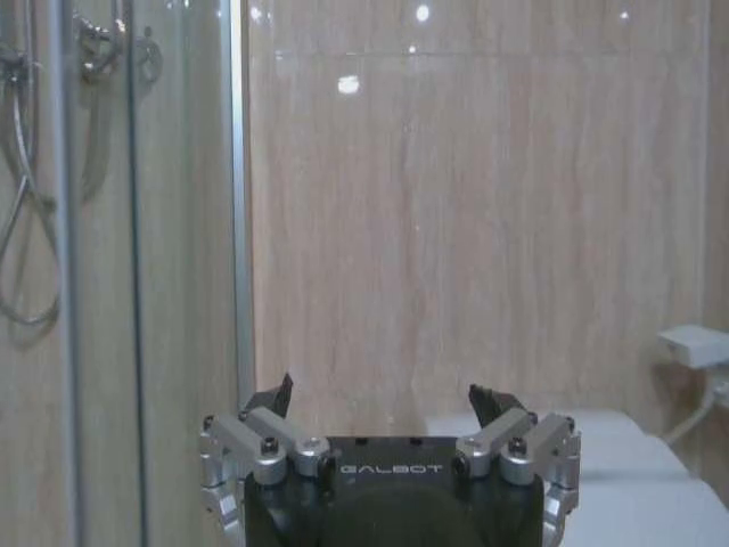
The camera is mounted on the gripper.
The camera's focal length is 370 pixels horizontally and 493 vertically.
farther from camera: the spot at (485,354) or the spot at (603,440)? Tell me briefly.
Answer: the spot at (485,354)
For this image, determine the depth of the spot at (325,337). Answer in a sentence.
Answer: It's 83.4 cm away.
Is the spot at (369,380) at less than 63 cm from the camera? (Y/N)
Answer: N
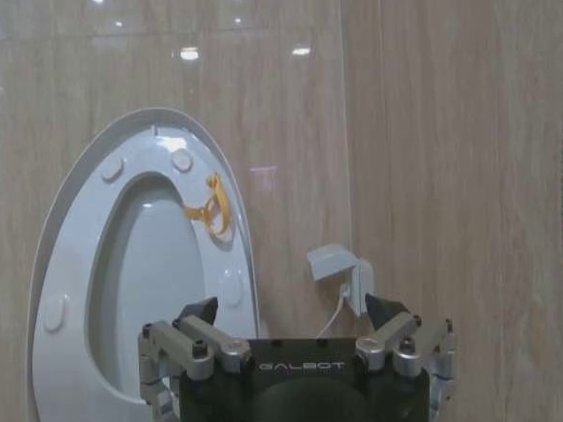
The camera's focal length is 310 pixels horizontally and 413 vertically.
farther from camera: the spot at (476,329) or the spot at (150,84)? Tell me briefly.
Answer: the spot at (150,84)
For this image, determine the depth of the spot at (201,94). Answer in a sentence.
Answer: It's 83.7 cm away.
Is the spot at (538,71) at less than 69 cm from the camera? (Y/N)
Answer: Y
